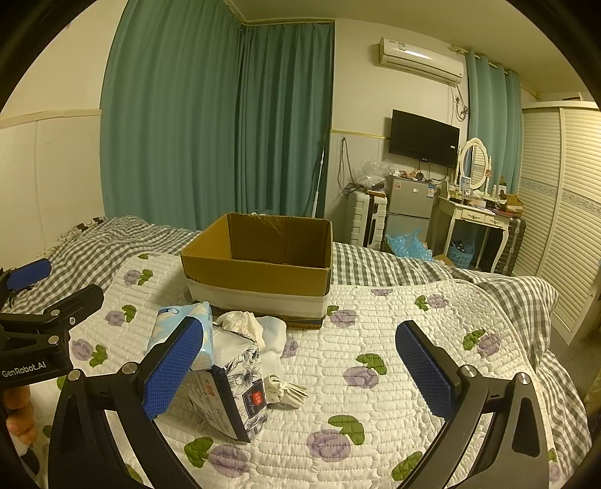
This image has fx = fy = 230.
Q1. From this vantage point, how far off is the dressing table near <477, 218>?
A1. 155.5 cm.

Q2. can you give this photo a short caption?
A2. gripper view of a bedroom

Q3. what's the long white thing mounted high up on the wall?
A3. it's an air conditioner.

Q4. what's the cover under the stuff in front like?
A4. a white quilted cover with purple flowers

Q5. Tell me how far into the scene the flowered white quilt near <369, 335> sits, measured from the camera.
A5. 33.3 cm.

